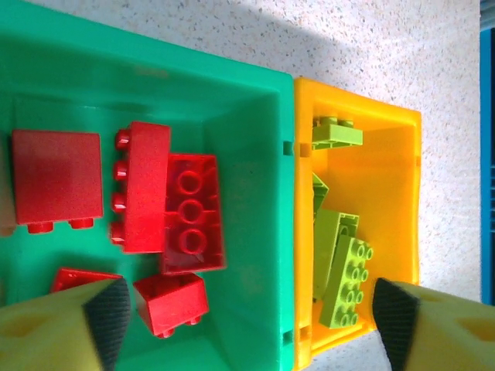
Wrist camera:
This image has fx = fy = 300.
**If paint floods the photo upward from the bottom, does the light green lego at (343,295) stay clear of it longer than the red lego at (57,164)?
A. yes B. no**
B. no

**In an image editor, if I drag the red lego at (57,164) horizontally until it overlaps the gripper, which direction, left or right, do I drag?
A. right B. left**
A. right

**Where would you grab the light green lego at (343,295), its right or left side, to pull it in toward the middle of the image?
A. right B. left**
B. left

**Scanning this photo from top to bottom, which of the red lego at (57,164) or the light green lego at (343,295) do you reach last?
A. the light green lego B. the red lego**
A. the light green lego

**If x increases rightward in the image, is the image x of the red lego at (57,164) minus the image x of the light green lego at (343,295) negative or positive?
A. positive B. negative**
B. negative

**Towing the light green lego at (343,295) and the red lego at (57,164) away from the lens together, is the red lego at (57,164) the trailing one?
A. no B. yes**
B. yes

